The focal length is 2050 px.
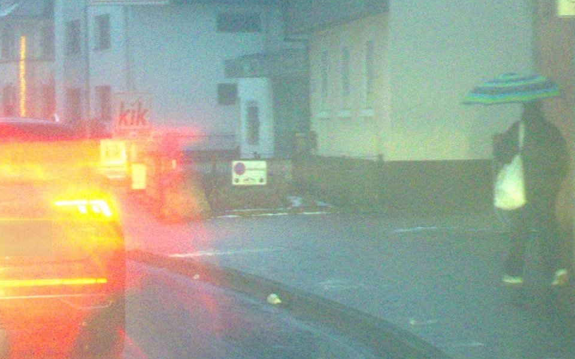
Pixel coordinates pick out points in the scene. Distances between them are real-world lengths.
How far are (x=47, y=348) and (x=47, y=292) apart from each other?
0.35 metres

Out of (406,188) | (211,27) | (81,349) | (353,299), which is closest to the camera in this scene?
(81,349)

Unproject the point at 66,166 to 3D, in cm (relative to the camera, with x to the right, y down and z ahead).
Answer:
(-137, -8, 1267)

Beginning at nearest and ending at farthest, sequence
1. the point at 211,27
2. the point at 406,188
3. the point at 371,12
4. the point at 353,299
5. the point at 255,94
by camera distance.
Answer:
the point at 353,299 < the point at 406,188 < the point at 371,12 < the point at 255,94 < the point at 211,27

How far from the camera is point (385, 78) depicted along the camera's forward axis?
36768 mm

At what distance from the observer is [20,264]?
12587mm

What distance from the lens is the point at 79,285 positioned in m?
12.6

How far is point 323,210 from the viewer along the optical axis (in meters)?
33.8

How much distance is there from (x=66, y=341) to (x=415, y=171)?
22.3m

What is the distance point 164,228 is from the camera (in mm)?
12788

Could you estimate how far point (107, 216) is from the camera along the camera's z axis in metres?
12.7

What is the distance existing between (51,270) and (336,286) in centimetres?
535

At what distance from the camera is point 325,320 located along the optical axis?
16514mm

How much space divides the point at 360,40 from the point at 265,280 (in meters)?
20.1

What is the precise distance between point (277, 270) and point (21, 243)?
24.2 feet

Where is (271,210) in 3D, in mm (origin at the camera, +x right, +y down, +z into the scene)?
(-269, 500, 33843)

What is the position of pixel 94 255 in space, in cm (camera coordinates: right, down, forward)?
(-119, 47, 1265)

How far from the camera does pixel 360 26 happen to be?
38.8 metres

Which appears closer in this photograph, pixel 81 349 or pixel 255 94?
pixel 81 349

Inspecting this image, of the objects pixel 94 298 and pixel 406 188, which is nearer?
pixel 94 298

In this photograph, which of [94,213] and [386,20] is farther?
[386,20]

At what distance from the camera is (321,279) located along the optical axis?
18555 millimetres

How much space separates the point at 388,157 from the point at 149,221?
22.2 m
